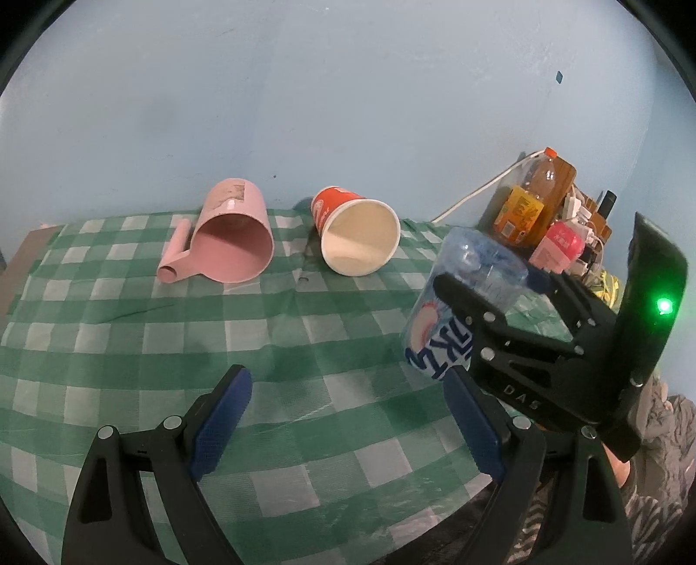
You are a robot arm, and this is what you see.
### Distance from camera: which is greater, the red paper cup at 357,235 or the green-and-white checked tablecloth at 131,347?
the red paper cup

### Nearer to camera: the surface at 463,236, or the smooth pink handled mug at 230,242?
the surface at 463,236

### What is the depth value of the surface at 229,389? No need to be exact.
89 mm

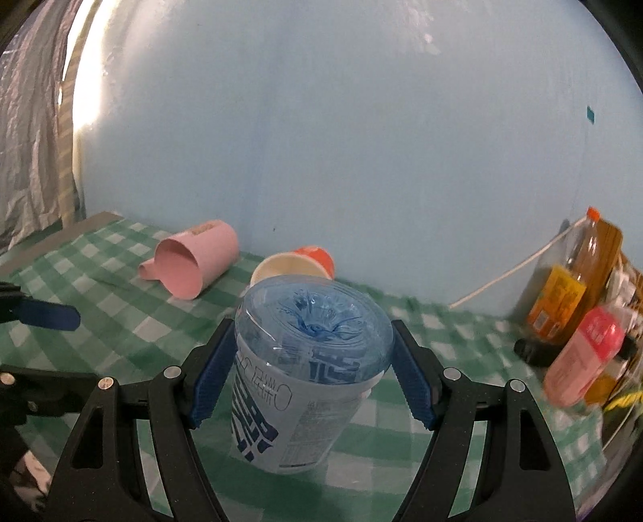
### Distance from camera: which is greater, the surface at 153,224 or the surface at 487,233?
the surface at 153,224

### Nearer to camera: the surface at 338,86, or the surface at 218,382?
the surface at 218,382

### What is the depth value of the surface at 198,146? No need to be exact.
338 mm

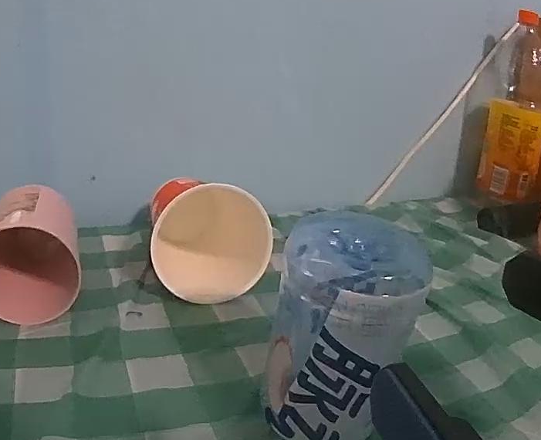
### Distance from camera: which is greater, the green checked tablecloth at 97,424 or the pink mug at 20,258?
the pink mug

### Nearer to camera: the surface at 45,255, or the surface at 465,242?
the surface at 45,255

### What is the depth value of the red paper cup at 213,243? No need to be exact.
392 mm

